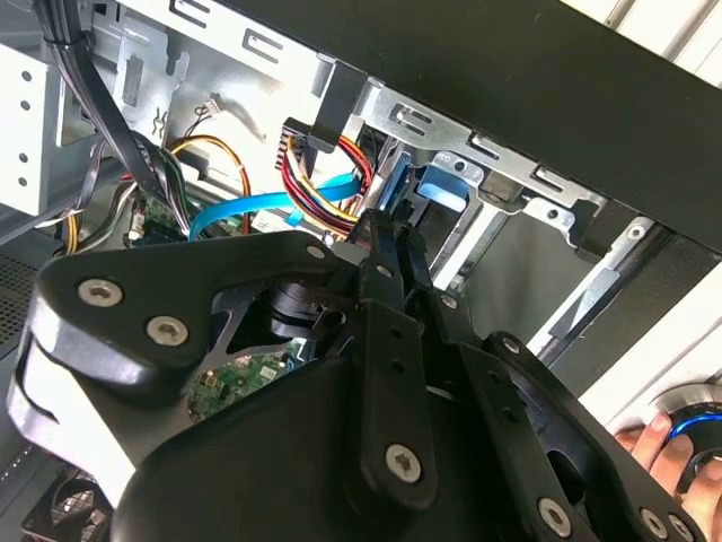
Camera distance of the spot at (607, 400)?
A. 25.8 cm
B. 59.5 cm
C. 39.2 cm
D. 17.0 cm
C. 39.2 cm
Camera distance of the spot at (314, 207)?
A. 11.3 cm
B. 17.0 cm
B. 17.0 cm
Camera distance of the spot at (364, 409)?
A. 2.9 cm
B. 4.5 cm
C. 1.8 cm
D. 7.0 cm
D. 7.0 cm
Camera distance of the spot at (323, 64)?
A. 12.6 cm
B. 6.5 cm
A. 12.6 cm
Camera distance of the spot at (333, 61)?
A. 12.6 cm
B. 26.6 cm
A. 12.6 cm
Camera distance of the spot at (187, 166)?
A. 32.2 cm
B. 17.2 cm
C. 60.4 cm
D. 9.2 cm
A. 32.2 cm
